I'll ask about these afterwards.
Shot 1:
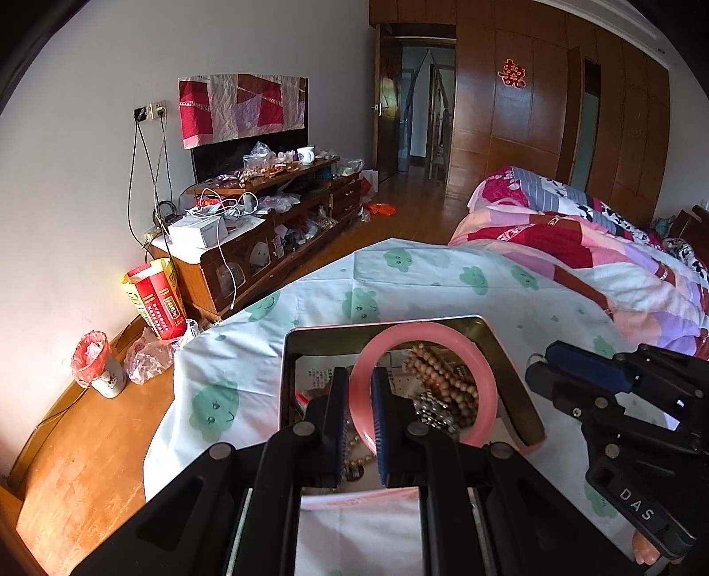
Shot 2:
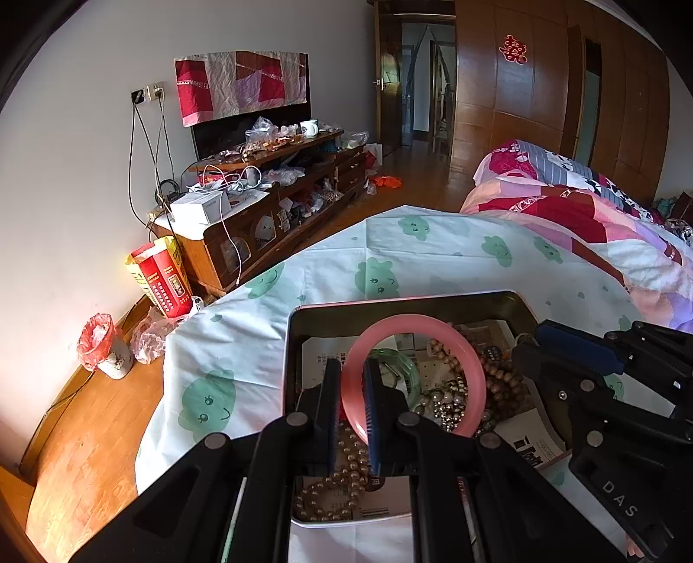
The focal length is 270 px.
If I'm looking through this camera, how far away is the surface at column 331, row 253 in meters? Around 0.31 meters
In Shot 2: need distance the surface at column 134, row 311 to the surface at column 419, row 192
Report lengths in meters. Around 2.20 meters
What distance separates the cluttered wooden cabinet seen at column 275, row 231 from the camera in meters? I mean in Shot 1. Around 1.33 meters
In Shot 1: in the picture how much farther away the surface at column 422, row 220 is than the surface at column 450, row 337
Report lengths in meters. Around 2.06 meters
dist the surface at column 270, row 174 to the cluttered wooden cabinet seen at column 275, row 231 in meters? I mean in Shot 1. Around 0.31 meters
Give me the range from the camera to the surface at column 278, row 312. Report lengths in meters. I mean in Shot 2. Around 0.25 meters
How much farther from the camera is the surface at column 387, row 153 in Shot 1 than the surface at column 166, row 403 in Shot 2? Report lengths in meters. 2.89 meters
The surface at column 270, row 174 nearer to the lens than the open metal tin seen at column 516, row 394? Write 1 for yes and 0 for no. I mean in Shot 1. 0
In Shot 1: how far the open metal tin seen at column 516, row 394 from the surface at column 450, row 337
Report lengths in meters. Around 0.12 meters
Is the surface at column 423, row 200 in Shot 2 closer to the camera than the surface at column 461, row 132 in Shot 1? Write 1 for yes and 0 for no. 1
